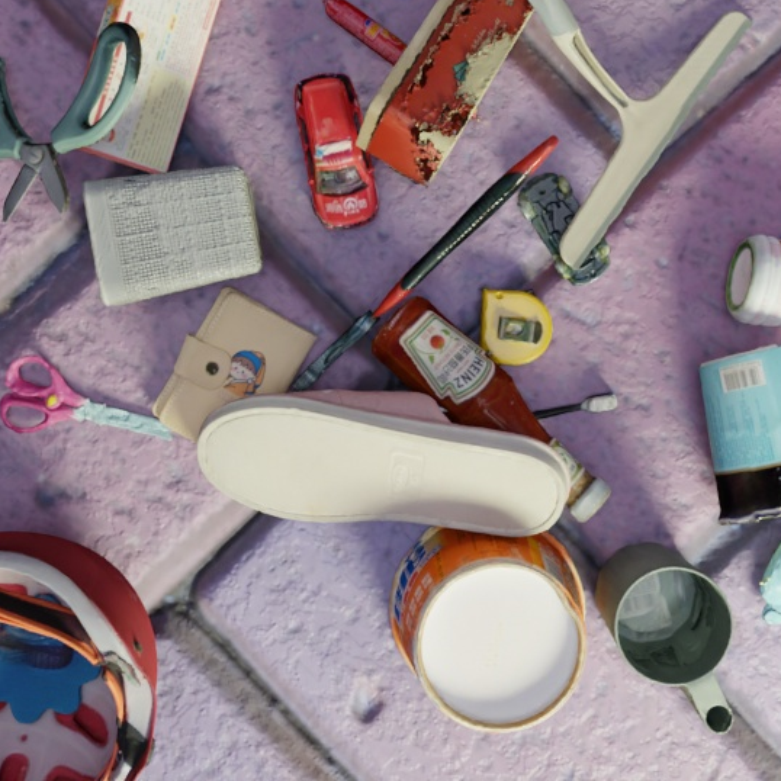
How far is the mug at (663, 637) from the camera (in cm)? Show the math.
Edge pixels: (594, 597), (732, 714)
Physical size ≈ 13.2 cm
Size in pixels = √((732 - 594)² + (714 - 597)²) = 181 px
Focal length ≈ 1330 px
Depth = focal length · physical size / size in pixels = 1330 · 13.2 / 181 = 97.0 cm
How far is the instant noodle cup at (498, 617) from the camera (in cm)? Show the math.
Edge pixels: (484, 534), (484, 731)
Physical size ≈ 14.3 cm
Size in pixels = 731 - 534 = 197 px
Depth = focal length · physical size / size in pixels = 1330 · 14.3 / 197 = 96.5 cm
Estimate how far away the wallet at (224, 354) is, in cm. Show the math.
Edge pixels: (262, 304), (184, 438)
Physical size ≈ 11.8 cm
Size in pixels = √((262 - 184)² + (438 - 304)²) = 155 px
Depth = focal length · physical size / size in pixels = 1330 · 11.8 / 155 = 101.3 cm
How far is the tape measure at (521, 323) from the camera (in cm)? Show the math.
Edge pixels: (516, 290), (516, 366)
Physical size ≈ 5.8 cm
Size in pixels = 366 - 290 = 76 px
Depth = focal length · physical size / size in pixels = 1330 · 5.8 / 76 = 101.5 cm
